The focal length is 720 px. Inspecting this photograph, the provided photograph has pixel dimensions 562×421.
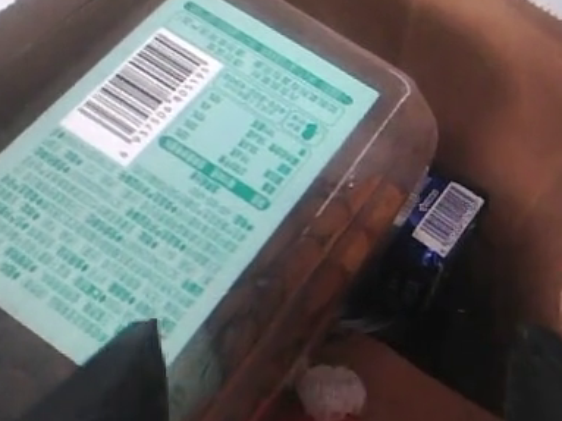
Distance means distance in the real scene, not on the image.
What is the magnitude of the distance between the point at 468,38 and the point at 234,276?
0.119 m

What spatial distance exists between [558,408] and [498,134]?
151 millimetres

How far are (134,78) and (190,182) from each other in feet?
0.102

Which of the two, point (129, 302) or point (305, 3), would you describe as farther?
point (305, 3)

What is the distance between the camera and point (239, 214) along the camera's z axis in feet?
0.514

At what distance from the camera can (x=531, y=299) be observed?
0.822ft

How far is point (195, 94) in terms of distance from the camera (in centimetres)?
17.0

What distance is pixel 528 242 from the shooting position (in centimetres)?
25.1

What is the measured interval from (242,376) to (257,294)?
0.066ft

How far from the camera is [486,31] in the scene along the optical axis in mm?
213

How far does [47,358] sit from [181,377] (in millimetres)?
25

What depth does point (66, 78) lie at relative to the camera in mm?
173

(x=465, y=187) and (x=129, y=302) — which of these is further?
(x=465, y=187)

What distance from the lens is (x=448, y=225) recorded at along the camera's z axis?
25.6 centimetres

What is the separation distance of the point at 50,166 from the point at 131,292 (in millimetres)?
35

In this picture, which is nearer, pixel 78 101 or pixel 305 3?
pixel 78 101

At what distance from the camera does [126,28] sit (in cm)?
18.0

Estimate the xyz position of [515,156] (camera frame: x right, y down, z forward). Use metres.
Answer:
(0.079, -0.018, 0.238)

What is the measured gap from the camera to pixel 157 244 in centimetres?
15.2

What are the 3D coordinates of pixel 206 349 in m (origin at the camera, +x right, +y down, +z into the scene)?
(-0.015, 0.028, 0.147)

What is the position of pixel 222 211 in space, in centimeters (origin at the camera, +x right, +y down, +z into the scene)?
(-1.3, 0.0, 15.7)
